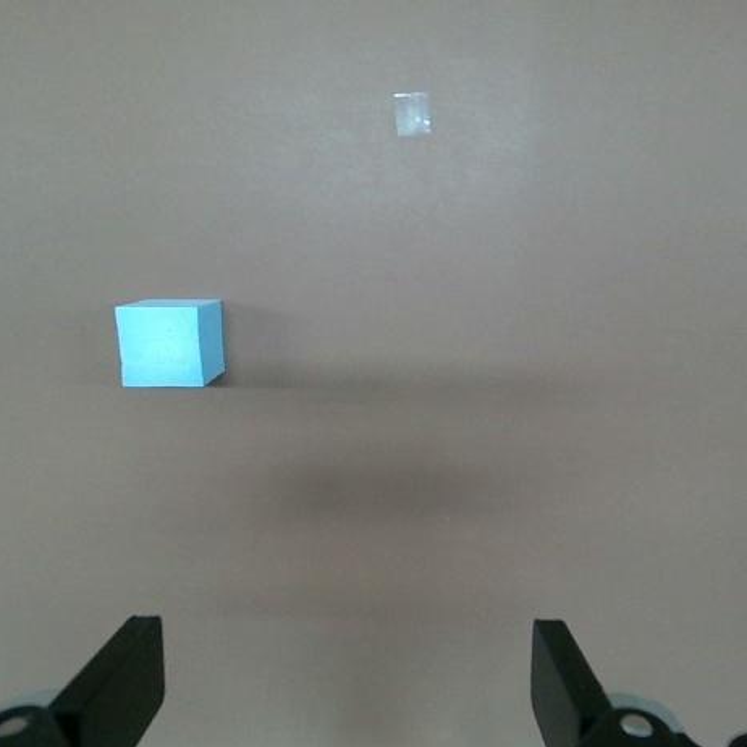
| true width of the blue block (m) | 0.07 |
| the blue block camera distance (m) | 0.46 |
